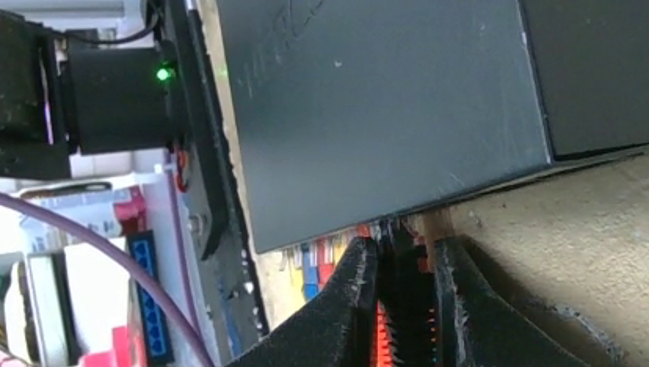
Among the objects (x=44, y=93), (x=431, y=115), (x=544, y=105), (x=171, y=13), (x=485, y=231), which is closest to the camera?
(x=544, y=105)

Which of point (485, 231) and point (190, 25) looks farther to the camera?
point (190, 25)

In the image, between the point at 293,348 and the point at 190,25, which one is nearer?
the point at 293,348

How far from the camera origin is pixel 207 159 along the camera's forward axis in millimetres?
394

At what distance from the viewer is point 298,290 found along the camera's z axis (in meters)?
0.279

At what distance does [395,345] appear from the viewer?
134mm

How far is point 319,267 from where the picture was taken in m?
0.241

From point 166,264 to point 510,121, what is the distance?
2.062 ft

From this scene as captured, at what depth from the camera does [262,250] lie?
0.207 metres

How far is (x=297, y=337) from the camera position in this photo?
0.091 meters

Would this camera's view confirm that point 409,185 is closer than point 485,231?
Yes

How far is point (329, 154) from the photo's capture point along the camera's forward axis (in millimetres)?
144

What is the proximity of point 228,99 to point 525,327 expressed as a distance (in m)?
0.299

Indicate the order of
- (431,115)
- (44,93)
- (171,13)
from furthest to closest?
(171,13), (44,93), (431,115)

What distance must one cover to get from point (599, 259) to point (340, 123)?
0.057 meters

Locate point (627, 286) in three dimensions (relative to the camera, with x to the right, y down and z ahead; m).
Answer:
(0.047, 0.016, 0.099)

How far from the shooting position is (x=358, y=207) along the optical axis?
13.4 centimetres

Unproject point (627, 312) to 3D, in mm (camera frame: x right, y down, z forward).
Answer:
(47, 20, 100)

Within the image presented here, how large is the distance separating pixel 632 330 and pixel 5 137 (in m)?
0.346

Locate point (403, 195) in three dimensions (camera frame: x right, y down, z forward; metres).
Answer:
(0.013, 0.002, 0.113)

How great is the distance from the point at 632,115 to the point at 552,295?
4.8cm

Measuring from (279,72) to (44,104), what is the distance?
0.264m

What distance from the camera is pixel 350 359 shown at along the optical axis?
3.29 inches
